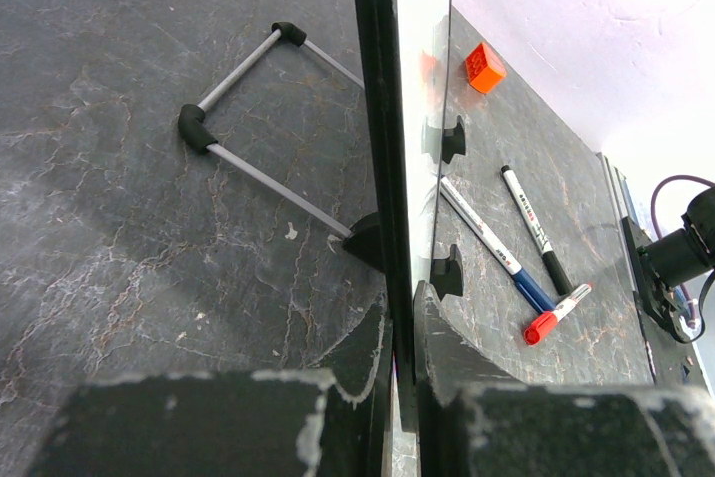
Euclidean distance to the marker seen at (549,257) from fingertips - 27.0 centimetres
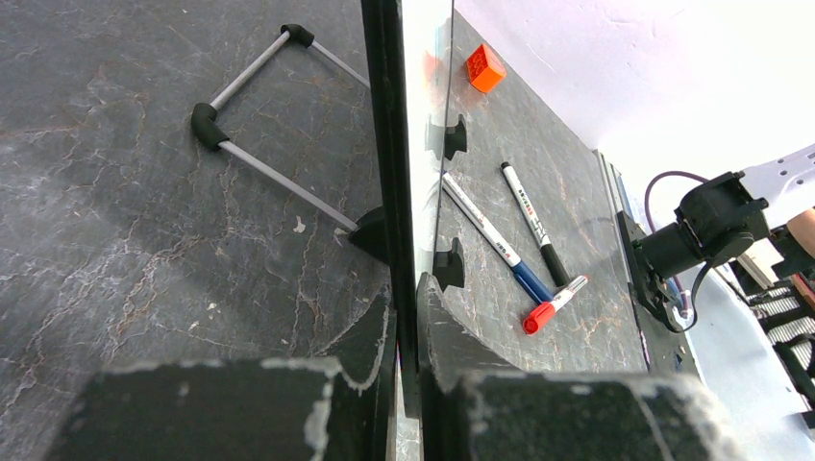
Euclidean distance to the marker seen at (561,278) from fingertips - 26.8 centimetres
